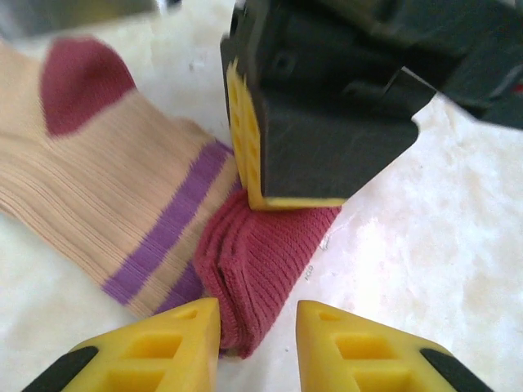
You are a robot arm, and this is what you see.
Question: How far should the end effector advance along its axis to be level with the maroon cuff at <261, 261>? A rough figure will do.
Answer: 3 cm

